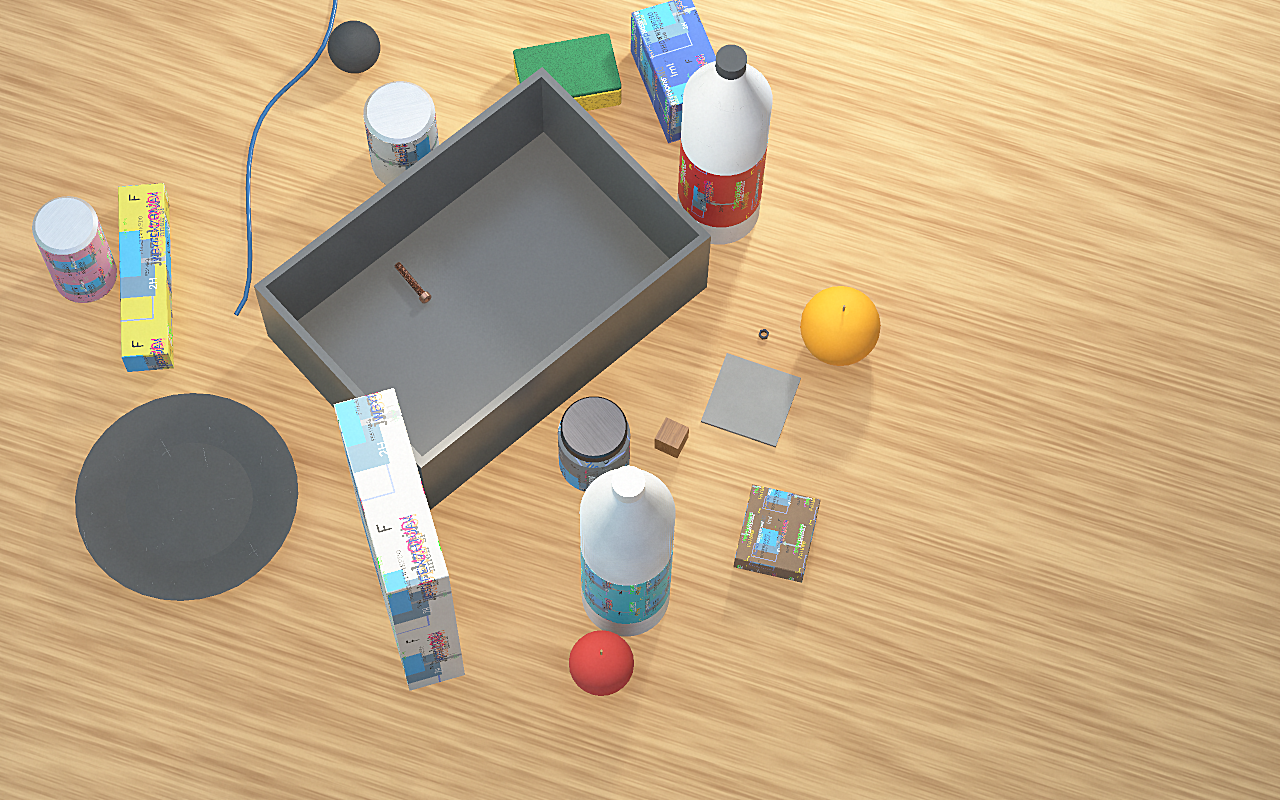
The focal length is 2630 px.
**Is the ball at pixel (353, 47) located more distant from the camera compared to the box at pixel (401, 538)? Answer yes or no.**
Yes.

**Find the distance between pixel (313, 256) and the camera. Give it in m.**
Roughly 2.65 metres.

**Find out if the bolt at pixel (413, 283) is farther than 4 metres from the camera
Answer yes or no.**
No.

